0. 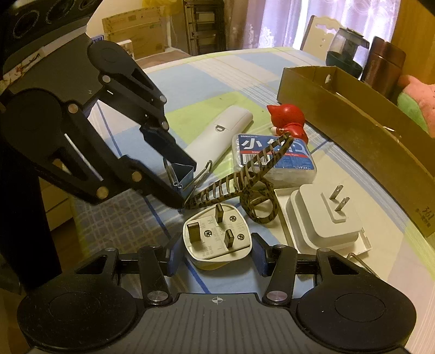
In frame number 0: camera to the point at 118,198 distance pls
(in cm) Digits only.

17.7

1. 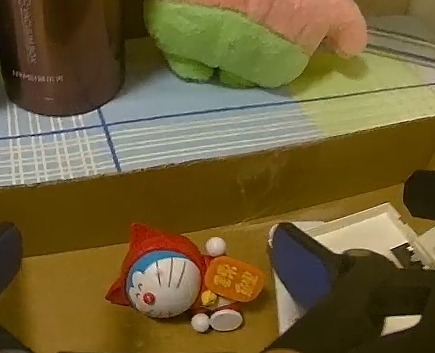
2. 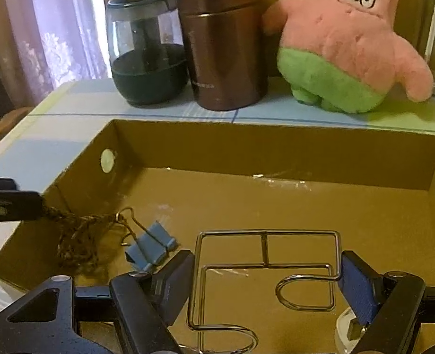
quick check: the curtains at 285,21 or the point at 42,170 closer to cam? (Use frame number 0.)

point at 42,170

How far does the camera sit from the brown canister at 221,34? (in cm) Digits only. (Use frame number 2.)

42.4

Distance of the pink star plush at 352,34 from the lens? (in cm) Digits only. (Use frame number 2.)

35.6

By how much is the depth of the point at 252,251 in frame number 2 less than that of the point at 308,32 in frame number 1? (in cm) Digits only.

8.2

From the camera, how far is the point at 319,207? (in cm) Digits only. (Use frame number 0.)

14.5

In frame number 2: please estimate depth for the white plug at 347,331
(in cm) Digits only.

19.3

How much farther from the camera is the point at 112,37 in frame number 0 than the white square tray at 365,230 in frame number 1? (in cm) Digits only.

66.5

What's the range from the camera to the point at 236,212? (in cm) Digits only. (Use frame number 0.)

13.9

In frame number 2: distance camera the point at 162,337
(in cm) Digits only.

6.7

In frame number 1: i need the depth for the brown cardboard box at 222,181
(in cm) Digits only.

26.7

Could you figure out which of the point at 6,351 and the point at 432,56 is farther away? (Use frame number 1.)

point at 432,56

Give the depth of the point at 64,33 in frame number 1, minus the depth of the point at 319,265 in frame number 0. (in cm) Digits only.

24.2

